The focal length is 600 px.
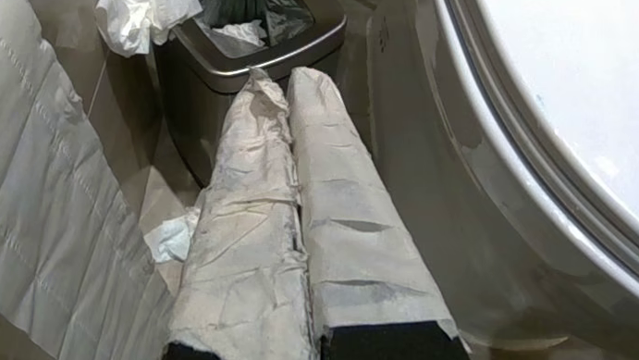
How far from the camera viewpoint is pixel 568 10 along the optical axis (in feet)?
1.431

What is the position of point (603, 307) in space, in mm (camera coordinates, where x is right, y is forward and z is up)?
(181, 427, -81)

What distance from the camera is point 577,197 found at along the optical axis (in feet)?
1.256

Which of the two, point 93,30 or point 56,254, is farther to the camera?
point 93,30

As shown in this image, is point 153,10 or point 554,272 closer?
point 554,272

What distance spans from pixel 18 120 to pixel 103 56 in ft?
1.363

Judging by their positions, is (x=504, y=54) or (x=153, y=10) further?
(x=153, y=10)

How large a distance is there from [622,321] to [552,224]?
0.256 feet

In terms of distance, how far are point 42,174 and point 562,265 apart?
334mm

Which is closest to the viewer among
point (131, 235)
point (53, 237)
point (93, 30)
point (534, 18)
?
point (53, 237)

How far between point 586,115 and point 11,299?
0.342 m

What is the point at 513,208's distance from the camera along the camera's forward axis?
1.432 feet

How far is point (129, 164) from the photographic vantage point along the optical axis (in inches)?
29.56

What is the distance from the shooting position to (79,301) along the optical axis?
29.6cm

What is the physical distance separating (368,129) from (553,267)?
0.521 meters

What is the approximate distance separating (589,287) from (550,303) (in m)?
0.109

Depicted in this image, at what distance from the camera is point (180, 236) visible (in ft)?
2.655

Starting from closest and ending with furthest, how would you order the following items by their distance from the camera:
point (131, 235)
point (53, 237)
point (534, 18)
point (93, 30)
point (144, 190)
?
point (53, 237) → point (131, 235) → point (534, 18) → point (93, 30) → point (144, 190)

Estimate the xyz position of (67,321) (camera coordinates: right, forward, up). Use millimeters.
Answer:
(-122, 281, -69)

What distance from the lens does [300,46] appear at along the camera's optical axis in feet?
1.977

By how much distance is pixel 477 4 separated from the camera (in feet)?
1.447

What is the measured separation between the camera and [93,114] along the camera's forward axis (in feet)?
1.923

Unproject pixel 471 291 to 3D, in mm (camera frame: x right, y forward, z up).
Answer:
(164, 708, -121)
